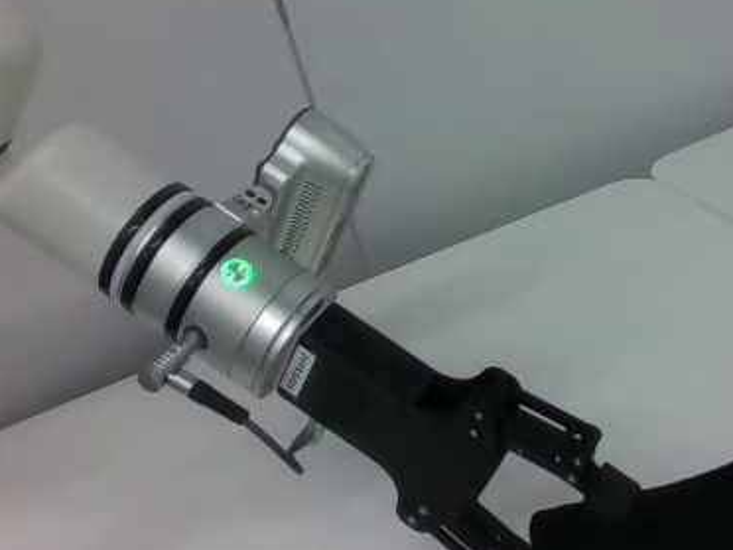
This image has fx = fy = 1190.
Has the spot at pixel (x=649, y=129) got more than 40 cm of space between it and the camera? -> yes
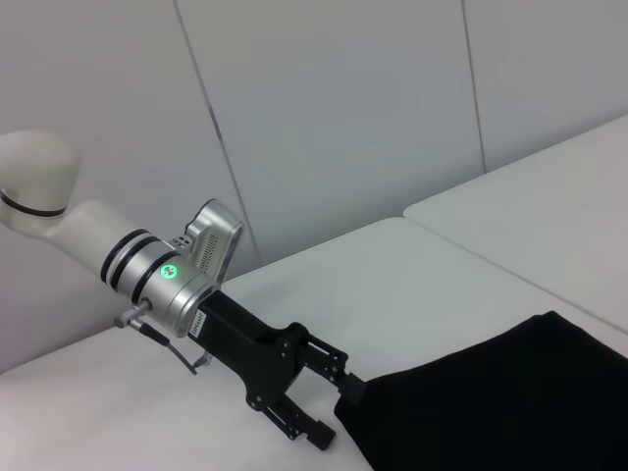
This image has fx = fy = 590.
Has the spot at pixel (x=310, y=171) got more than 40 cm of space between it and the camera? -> yes
